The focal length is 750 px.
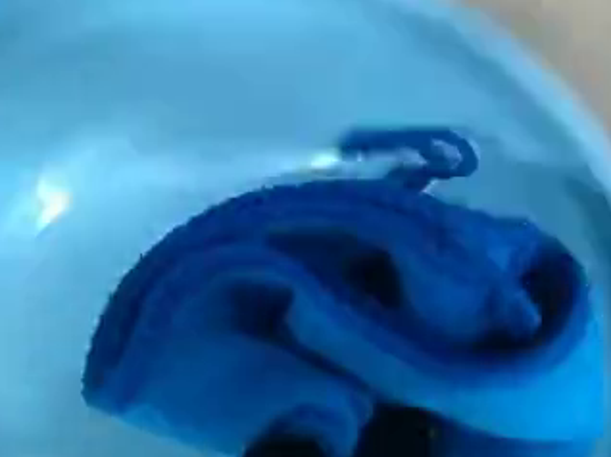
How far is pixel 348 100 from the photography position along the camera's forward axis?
160 mm

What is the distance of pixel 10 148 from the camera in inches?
6.74

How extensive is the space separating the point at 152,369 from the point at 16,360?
5.0cm

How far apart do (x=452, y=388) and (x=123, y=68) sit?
96mm

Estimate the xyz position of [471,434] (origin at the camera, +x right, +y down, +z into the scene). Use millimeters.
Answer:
(32, 39, 140)

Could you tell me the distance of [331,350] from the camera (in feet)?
0.461

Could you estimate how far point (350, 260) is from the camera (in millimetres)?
146

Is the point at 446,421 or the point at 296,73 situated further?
the point at 296,73

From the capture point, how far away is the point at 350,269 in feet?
0.479

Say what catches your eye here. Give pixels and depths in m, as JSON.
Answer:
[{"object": "cloth", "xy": [367, 308], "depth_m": 0.141}]

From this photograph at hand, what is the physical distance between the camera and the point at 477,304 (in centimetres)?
13.9

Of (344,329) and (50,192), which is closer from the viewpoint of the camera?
(344,329)

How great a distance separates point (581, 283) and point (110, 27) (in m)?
0.109

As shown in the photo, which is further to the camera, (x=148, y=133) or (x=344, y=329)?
(x=148, y=133)

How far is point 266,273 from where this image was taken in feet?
0.467

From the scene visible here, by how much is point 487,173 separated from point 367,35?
0.129 ft

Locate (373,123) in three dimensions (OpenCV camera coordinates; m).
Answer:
(0.015, -0.023, 0.162)

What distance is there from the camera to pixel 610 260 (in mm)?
151
